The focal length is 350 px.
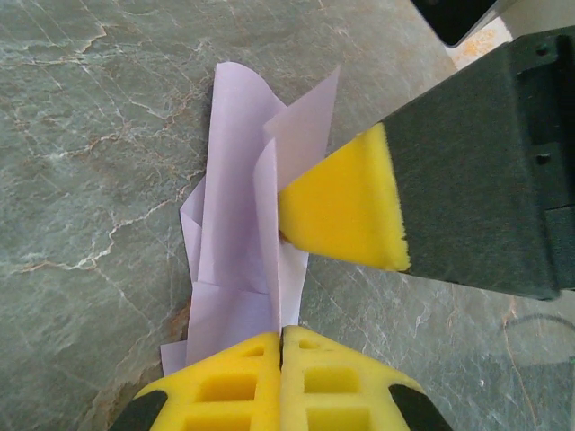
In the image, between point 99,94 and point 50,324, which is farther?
point 99,94

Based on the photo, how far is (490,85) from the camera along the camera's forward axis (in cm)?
7.8

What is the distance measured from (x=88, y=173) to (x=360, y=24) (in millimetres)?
309

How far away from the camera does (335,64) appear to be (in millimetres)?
250

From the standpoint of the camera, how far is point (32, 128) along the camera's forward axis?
9.7 centimetres

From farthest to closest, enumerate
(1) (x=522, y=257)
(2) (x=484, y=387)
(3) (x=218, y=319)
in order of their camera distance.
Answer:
1. (2) (x=484, y=387)
2. (3) (x=218, y=319)
3. (1) (x=522, y=257)

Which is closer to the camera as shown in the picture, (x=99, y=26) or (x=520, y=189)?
(x=520, y=189)

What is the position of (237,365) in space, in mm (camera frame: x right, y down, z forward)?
(-9, 31, 72)

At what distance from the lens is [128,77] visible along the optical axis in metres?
0.13

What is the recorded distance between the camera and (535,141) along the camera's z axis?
86mm

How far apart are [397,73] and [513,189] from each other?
0.968ft

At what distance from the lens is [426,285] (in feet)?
0.64

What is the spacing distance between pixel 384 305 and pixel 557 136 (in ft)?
0.33

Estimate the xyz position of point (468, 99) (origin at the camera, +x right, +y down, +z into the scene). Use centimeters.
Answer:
(4.2, -2.6, 7.9)

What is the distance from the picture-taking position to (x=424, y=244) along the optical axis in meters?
0.08

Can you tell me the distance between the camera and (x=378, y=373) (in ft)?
0.22

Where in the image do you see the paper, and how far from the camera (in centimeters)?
(235, 179), 13.3 centimeters

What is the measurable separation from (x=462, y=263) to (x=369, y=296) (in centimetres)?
8.6
